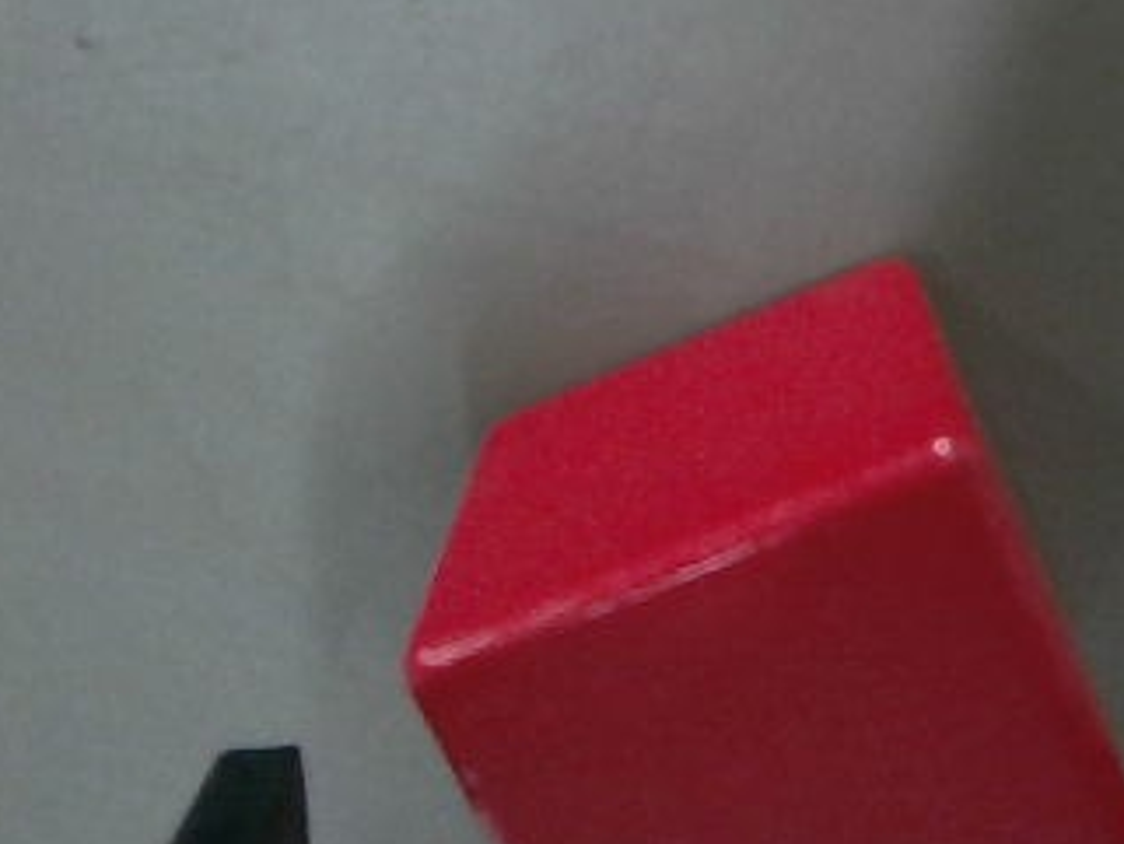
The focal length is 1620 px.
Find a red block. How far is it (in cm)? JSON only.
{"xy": [754, 688], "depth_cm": 12.7}
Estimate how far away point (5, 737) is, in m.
0.189
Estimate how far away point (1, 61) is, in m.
0.169
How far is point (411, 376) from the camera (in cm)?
17.6
